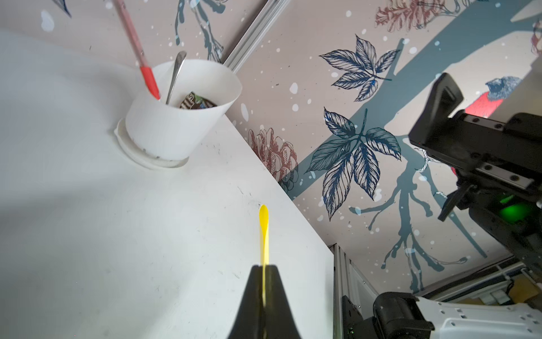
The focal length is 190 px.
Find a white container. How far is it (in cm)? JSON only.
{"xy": [168, 130], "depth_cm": 26.7}
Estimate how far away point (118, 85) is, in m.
0.378
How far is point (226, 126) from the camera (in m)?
0.636
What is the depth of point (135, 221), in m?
0.242
